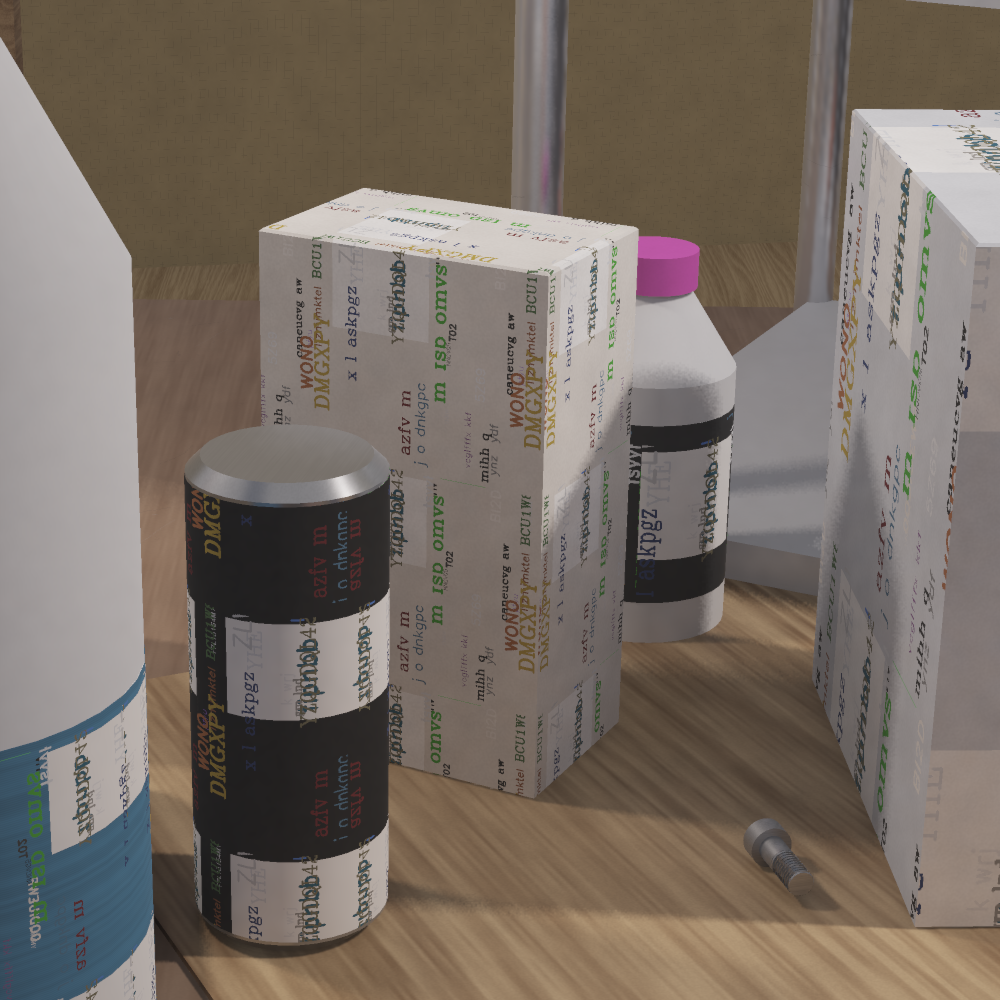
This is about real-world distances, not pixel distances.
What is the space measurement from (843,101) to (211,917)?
642 millimetres

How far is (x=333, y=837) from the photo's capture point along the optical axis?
0.655 m

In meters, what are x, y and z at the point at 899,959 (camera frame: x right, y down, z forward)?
(0.108, 0.124, 0.670)

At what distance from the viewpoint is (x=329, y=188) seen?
402.6 cm

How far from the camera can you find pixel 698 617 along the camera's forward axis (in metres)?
0.868

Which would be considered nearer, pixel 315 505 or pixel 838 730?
pixel 315 505

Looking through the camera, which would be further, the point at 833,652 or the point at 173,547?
the point at 173,547

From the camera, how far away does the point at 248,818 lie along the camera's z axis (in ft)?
2.136

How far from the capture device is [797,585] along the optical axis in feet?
2.981

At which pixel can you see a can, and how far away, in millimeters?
[289,683], 636 millimeters

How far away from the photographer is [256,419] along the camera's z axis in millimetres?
1085

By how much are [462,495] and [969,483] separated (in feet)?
0.524

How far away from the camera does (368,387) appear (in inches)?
28.87

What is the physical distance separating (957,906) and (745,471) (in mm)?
328

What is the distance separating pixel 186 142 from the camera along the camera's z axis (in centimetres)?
394.8

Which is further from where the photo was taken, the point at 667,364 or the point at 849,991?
the point at 667,364

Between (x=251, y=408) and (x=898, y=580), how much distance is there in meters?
0.458

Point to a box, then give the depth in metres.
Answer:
[475,456], 0.723 metres

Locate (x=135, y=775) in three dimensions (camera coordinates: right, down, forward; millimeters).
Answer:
(-69, 52, 470)
